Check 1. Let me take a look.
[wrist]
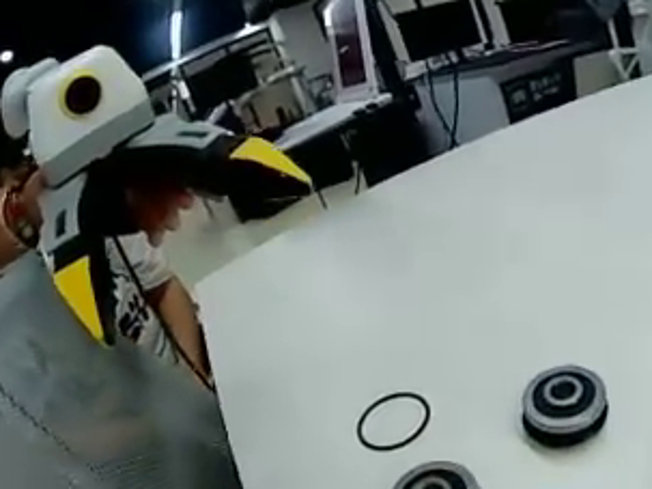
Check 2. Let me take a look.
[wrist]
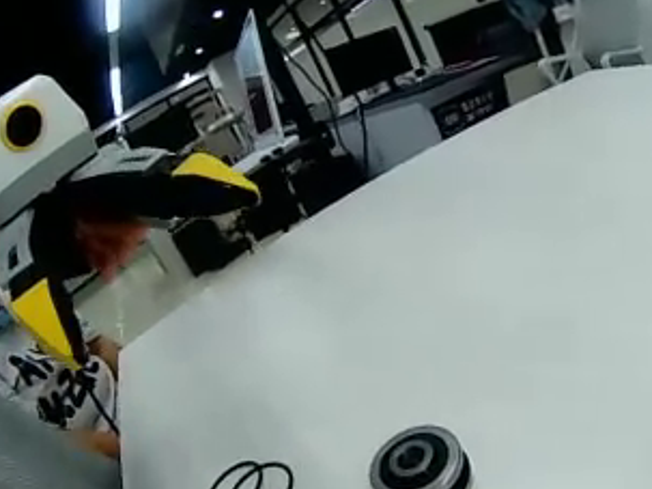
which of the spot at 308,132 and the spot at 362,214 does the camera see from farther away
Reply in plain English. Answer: The spot at 308,132 sits farther back.
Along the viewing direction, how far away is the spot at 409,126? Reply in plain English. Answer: Maybe 2171 mm.
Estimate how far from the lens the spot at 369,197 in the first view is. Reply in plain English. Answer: That's 654 mm.
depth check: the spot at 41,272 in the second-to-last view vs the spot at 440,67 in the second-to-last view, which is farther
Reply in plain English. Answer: My answer is the spot at 440,67 in the second-to-last view.
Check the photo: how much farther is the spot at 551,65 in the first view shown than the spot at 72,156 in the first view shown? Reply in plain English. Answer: By about 1757 mm.
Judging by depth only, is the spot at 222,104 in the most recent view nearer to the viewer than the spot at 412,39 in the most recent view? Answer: Nope.
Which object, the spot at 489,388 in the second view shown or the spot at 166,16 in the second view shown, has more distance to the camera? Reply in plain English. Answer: The spot at 166,16 in the second view shown is more distant.
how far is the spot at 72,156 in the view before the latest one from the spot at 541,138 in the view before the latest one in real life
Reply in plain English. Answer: ~608 mm
